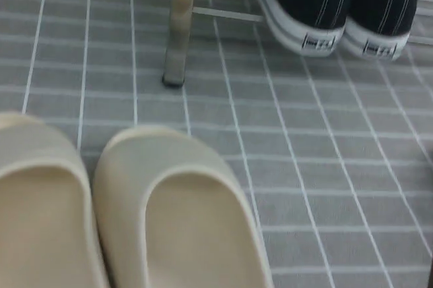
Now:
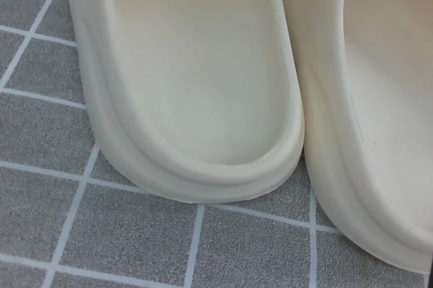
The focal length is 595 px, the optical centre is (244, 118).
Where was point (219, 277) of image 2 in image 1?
out of view
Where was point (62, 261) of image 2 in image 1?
out of view
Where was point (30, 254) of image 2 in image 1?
out of view
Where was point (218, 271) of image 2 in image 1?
out of view
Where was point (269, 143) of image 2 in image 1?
out of view
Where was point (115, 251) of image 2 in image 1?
out of view
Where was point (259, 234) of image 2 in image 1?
out of view
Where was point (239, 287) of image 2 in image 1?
out of view
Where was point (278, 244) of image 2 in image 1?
out of view
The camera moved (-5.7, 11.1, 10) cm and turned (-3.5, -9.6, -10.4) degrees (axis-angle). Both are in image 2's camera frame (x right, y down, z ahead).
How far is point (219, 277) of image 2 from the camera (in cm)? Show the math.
In image 1: out of view, so can't triangulate
Estimated depth: about 22.0 cm
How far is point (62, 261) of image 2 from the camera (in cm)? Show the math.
In image 1: out of view, so can't triangulate
Estimated depth: about 20.9 cm
